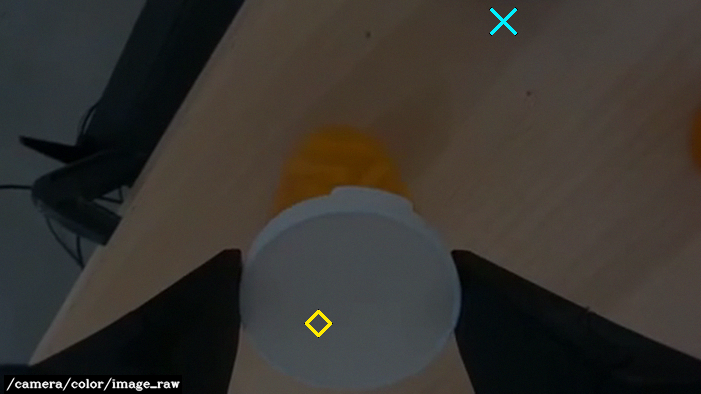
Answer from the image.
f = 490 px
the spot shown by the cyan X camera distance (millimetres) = 153
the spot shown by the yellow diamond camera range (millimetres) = 97
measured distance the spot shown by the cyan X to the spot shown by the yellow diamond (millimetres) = 110
